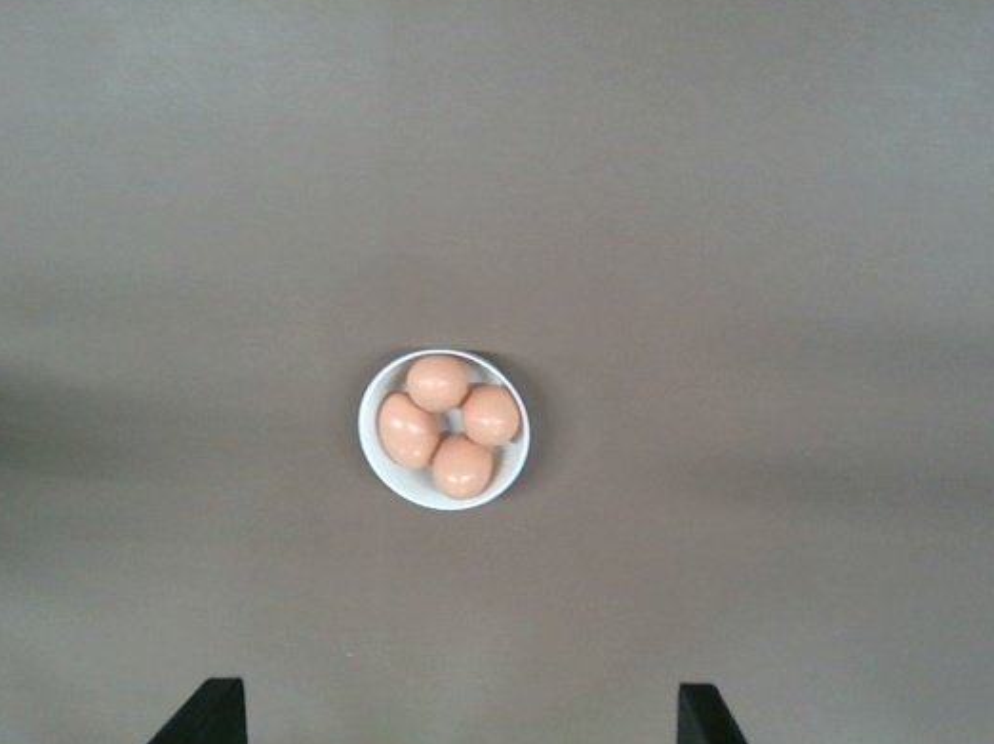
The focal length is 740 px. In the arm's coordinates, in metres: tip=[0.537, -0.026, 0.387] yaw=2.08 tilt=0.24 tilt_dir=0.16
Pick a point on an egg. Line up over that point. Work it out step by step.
Egg: at (408, 432)
Spot straight below the gripper: (540, 334)
Error right in the image ≈ -0.091 m
Error up in the image ≈ -0.062 m
Image right, in the arm's axes = (cos(yaw), sin(yaw)) = (cos(2.08), sin(2.08)) = (-0.487, 0.873)
Image up, in the arm's axes = (-sin(yaw), cos(yaw)) = (-0.873, -0.487)
Move = error right × image right + error up × image up = -0.091 × (-0.487, 0.873) + (-0.062) × (-0.873, -0.487) = (0.098, -0.049) m
New position = tip + move = (0.537, -0.026) + (0.098, -0.049) = (0.635, -0.075) m
Length of the move = √(0.098² + (-0.049)²) = 0.110 m
Lined up to begin with (within 0.02 m)? 0.110 ≥ 0.02, so no
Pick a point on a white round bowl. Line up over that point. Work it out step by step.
White round bowl: at (412, 484)
Spot straight below the gripper: (540, 334)
Error right in the image ≈ -0.091 m
Error up in the image ≈ -0.104 m
Image right, in the arm's axes = (cos(yaw), sin(yaw)) = (cos(2.08), sin(2.08)) = (-0.487, 0.873)
Image up, in the arm's axes = (-sin(yaw), cos(yaw)) = (-0.873, -0.487)
Move = error right × image right + error up × image up = -0.091 × (-0.487, 0.873) + (-0.104) × (-0.873, -0.487) = (0.135, -0.029) m
New position = tip + move = (0.537, -0.026) + (0.135, -0.029) = (0.672, -0.055) m
Length of the move = √(0.135² + (-0.029)²) = 0.138 m
Lined up to begin with (within 0.02 m)? 0.138 ≥ 0.02, so no
